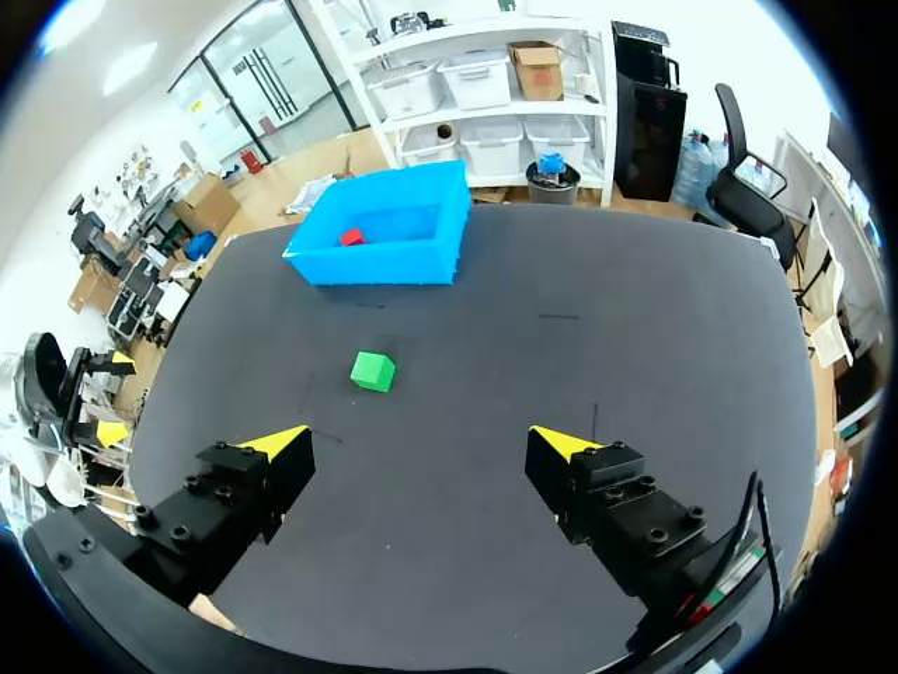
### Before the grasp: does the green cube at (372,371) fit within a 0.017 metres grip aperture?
No.

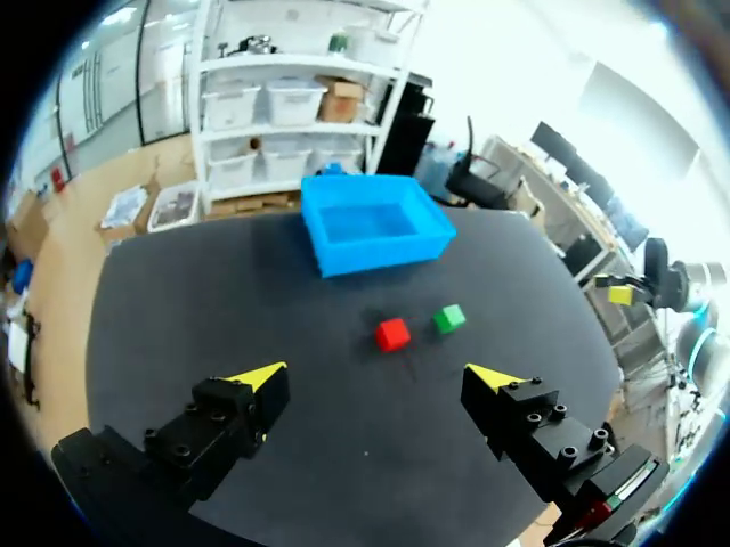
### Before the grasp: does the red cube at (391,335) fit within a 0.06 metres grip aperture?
Yes.

